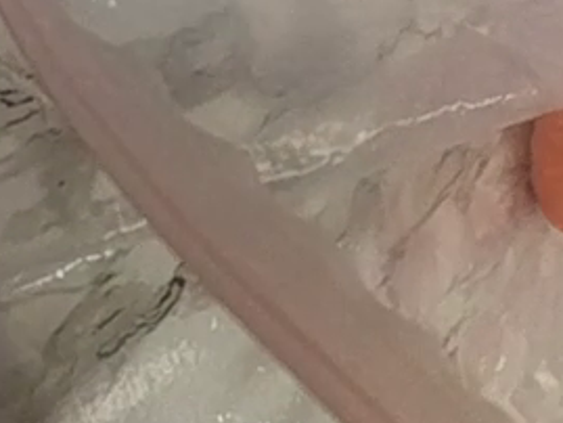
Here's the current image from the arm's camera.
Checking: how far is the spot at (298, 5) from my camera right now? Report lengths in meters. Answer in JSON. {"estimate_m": 0.137}
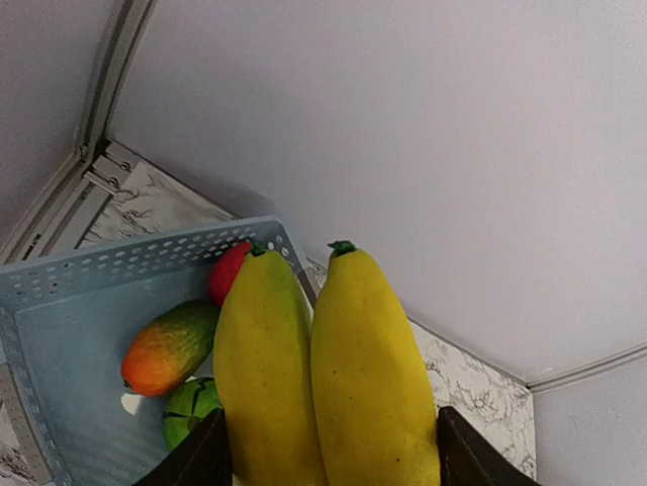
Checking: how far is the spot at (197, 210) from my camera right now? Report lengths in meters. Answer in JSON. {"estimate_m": 0.389}
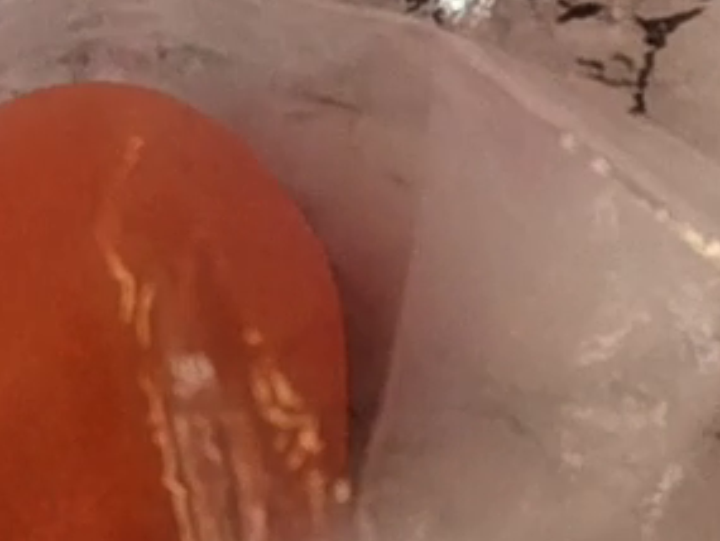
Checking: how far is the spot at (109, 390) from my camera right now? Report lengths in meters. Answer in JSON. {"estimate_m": 0.083}
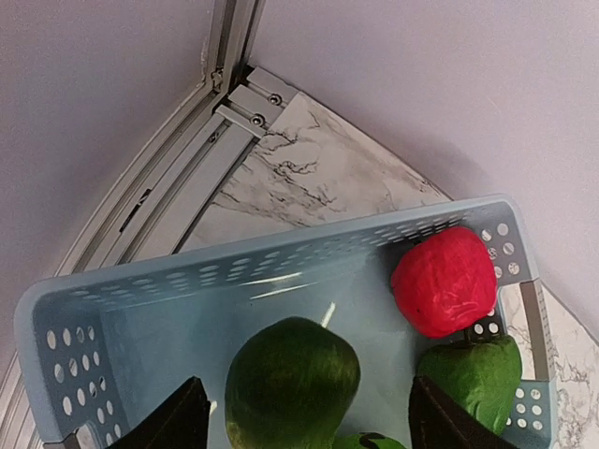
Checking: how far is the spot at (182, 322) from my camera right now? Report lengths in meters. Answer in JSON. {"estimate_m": 0.181}
